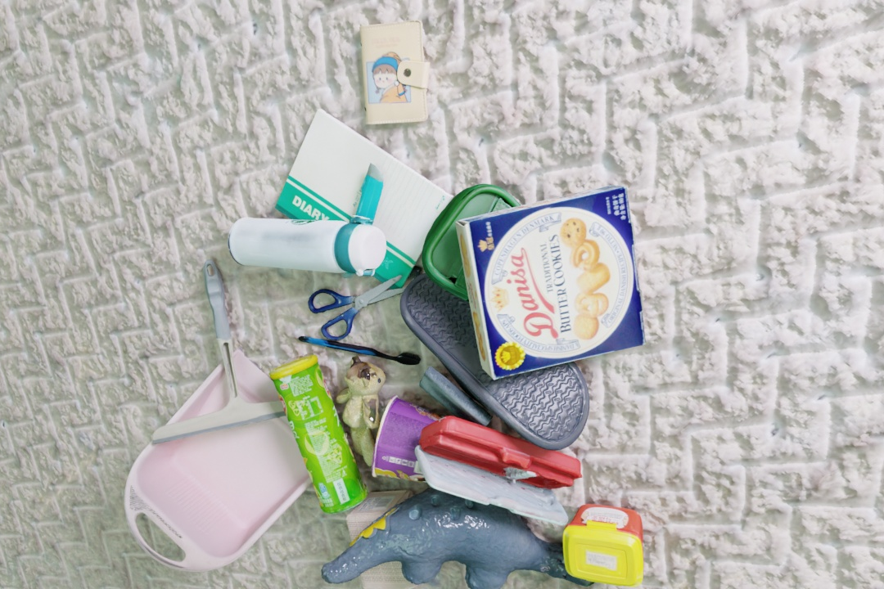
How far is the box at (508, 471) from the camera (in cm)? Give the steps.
Edge pixels: (420, 436), (572, 485)
Physical size across the view ≈ 19.2 cm
Size in pixels = √((572 - 420)² + (485 - 436)²) = 160 px
Focal length ≈ 750 px
Depth = focal length × physical size / size in pixels = 750 × 19.2 / 160 = 90.0 cm
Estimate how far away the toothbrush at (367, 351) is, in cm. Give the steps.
Edge pixels: (298, 340), (421, 360)
Physical size across the view ≈ 17.1 cm
Size in pixels = √((421 - 298)² + (360 - 340)²) = 125 px
Depth = focal length × physical size / size in pixels = 750 × 17.1 / 125 = 102.6 cm
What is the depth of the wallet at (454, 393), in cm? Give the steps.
Edge pixels: (423, 372), (486, 426)
Physical size across the view ≈ 10.4 cm
Size in pixels = √((486 - 423)² + (426 - 372)²) = 83 px
Depth = focal length × physical size / size in pixels = 750 × 10.4 / 83 = 94.0 cm
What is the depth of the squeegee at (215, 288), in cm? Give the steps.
Edge pixels: (210, 260), (210, 431)
Physical size across the view ≈ 25.0 cm
Size in pixels = 431 - 260 = 171 px
Depth = focal length × physical size / size in pixels = 750 × 25.0 / 171 = 109.6 cm
